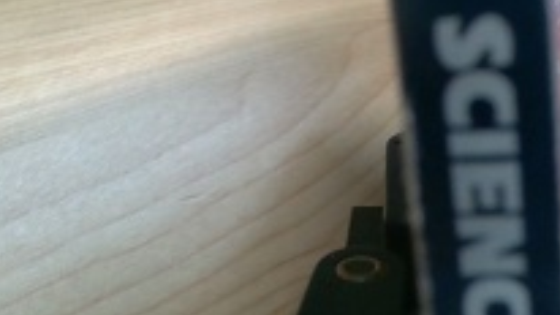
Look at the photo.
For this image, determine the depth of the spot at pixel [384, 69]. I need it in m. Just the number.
0.242
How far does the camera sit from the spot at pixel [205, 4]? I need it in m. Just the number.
0.224
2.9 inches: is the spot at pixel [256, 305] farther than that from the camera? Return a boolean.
true
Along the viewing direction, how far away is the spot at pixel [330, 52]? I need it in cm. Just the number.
23.6
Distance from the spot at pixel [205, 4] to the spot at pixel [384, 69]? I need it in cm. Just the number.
7.5
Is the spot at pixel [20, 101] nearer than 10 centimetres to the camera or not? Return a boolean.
false
